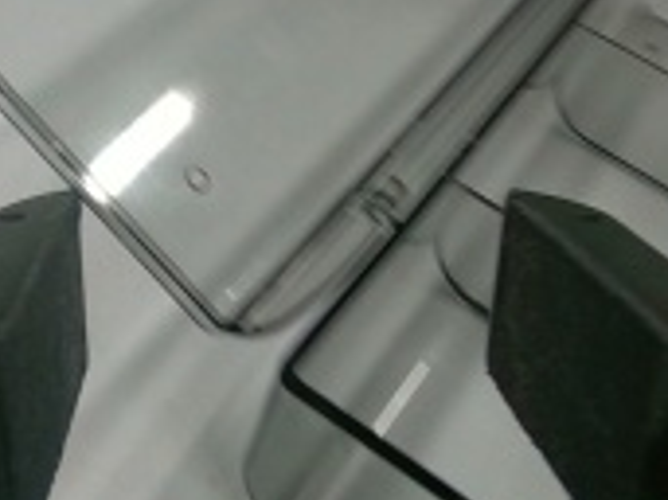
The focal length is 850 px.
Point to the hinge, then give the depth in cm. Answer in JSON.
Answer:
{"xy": [380, 205], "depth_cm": 11.8}

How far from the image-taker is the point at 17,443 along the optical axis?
76mm

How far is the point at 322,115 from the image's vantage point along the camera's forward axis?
192mm

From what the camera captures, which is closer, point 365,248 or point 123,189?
point 365,248

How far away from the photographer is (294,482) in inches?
4.51

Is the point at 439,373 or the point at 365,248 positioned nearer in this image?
the point at 365,248

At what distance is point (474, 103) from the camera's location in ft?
0.441

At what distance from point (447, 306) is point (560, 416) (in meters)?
0.074

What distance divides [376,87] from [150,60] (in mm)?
53

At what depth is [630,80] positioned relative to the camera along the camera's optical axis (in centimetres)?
22.3

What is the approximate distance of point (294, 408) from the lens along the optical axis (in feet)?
0.327

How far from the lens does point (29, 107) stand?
0.567 feet

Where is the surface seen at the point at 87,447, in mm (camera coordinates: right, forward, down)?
(-40, 134, 32)

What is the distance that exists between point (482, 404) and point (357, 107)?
0.248 feet

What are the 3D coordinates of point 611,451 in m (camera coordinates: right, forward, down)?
(0.026, 0.084, 0.019)

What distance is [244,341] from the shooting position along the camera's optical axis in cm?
15.3

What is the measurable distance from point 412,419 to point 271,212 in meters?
0.050

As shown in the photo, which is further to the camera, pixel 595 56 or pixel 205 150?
pixel 595 56
